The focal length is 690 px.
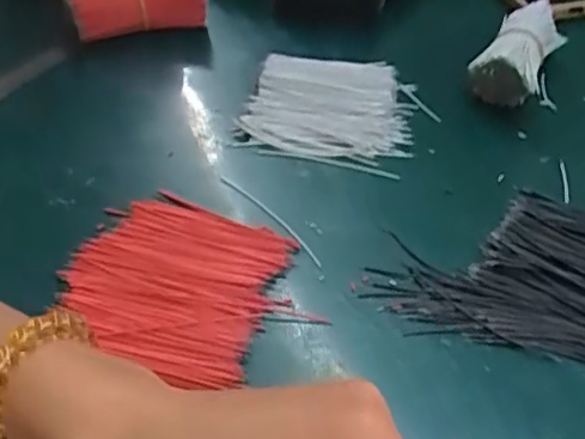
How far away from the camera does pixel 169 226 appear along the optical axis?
334mm

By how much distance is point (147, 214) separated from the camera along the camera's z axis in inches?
13.39

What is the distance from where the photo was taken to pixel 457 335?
0.30m

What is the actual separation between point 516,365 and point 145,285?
0.17 meters

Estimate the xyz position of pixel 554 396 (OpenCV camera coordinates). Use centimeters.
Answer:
(10.9, 7.4, 28.2)

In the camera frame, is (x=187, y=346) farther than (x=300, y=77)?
No

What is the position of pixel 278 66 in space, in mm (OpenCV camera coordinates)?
(-9, -97, 441)

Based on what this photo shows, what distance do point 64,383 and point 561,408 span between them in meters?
0.20

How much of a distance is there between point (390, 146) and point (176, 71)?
6.12 inches

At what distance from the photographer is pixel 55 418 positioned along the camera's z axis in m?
0.20

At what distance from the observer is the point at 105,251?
0.32 m

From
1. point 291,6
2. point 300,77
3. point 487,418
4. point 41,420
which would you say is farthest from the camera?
point 291,6

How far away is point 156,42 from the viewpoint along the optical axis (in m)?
0.45

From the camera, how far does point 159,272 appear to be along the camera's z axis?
12.32 inches

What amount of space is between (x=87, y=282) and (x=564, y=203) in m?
0.25

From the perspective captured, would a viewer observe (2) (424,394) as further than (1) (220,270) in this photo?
No

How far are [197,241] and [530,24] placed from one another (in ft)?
0.92

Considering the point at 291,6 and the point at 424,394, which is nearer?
the point at 424,394

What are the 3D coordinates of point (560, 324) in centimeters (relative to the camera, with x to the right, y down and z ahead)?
(11.9, 4.7, 30.2)

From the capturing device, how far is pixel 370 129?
41.7cm

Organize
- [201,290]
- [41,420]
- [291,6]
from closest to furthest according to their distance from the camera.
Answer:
[41,420] < [201,290] < [291,6]

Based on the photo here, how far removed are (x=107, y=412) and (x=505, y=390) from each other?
165mm

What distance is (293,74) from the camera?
0.43m
